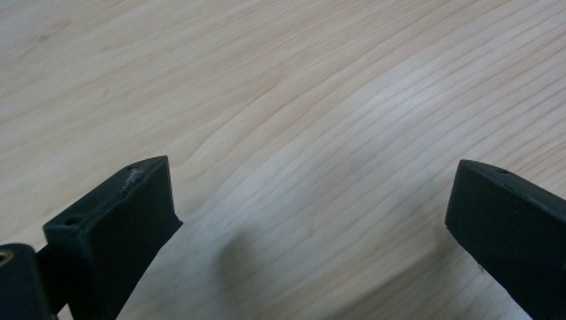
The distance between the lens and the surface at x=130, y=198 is 3 in.
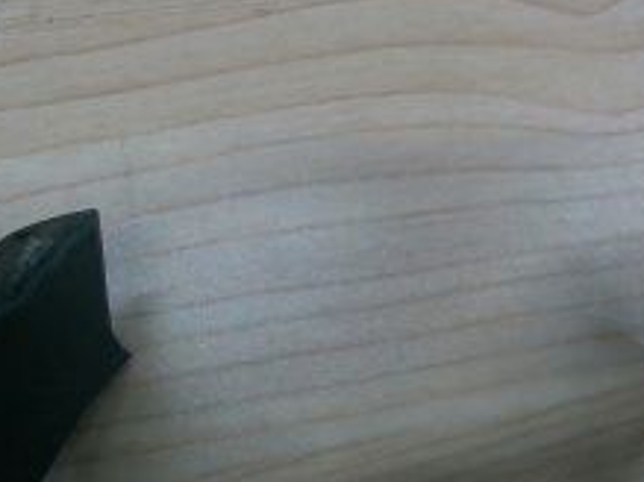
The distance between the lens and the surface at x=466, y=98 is 5 in.
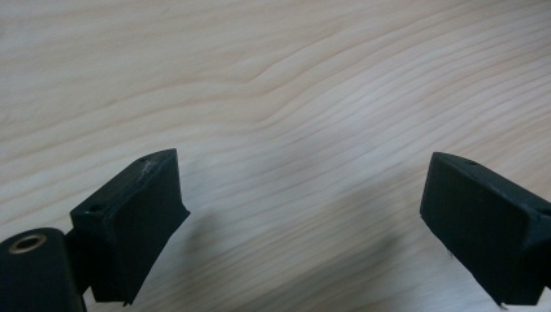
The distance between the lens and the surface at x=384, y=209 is 4 in.
